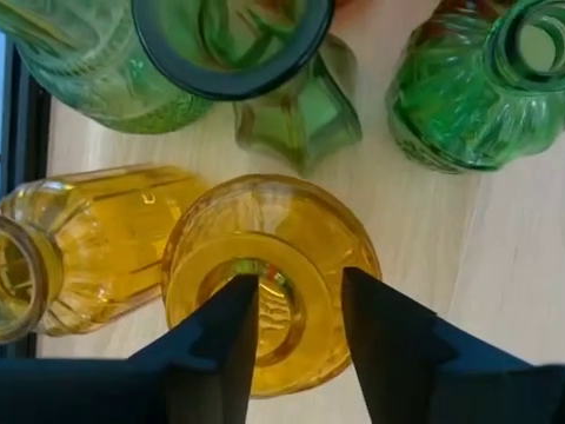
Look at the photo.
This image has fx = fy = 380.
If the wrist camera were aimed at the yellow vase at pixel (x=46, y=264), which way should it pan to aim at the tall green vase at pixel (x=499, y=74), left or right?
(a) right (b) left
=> a
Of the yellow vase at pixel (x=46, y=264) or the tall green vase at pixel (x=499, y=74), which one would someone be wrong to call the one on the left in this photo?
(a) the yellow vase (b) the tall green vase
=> b
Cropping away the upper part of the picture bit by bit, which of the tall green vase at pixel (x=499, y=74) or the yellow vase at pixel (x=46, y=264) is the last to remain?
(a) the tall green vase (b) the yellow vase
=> b
